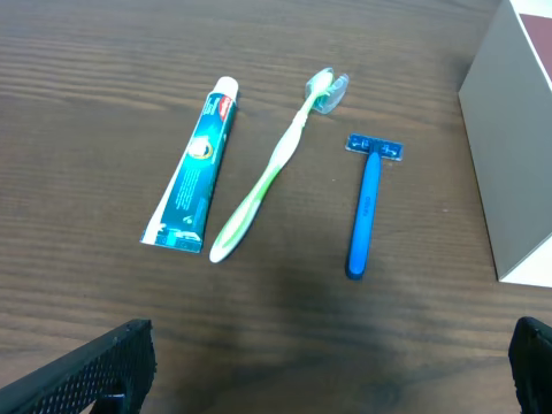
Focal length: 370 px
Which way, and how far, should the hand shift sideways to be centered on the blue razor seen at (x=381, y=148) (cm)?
right 4.2 cm
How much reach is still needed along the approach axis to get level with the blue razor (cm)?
about 20.0 cm
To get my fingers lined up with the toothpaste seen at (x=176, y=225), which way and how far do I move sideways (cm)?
left 8.7 cm
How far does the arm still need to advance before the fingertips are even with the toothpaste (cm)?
about 12.1 cm
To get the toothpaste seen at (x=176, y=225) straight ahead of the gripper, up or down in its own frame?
down
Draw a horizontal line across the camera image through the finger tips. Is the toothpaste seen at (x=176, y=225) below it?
no
